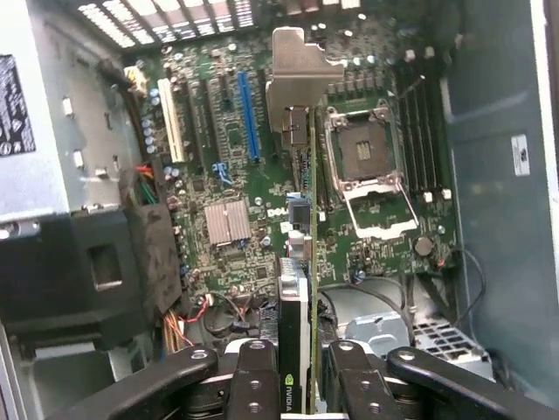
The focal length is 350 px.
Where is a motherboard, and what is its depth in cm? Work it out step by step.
Pixel: (233, 174)
Opposite edges: (165, 177), (444, 135)
Span in pixels = √((444 - 165)² + (177 - 135)²) = 282 px
Actual span ≈ 30.2 cm
Depth = focal length · actual span / span in pixels = 350 · 30.2 / 282 = 37.5 cm
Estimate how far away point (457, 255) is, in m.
0.378
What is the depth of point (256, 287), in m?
0.384
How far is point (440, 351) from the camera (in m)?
0.334
